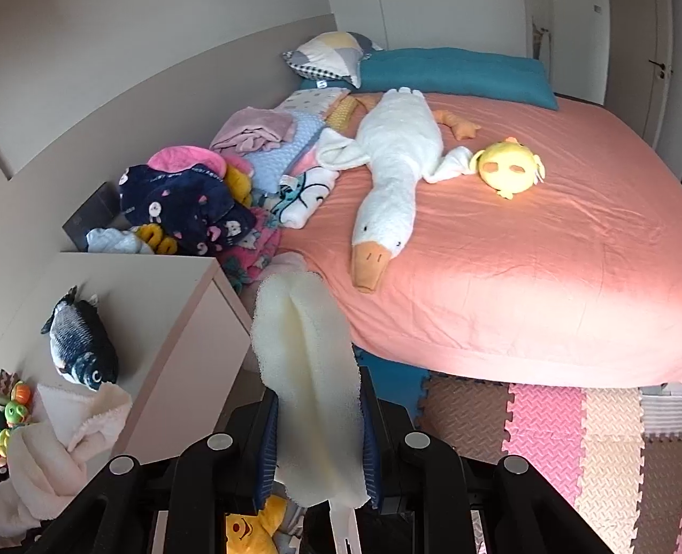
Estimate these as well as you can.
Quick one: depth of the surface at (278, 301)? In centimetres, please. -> About 12.2 centimetres.
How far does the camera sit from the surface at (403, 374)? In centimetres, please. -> About 103.2 centimetres.
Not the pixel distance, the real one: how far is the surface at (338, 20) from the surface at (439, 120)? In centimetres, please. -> About 177.7 centimetres.
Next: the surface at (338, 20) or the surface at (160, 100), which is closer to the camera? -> The surface at (160, 100).
